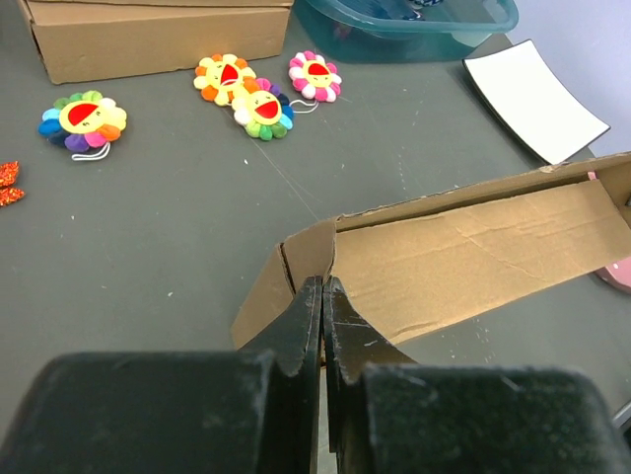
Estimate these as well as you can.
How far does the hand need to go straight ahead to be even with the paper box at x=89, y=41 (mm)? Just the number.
286

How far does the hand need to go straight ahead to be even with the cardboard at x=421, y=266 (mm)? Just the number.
36

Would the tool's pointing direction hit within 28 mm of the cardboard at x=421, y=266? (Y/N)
N

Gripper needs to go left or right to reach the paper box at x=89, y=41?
left

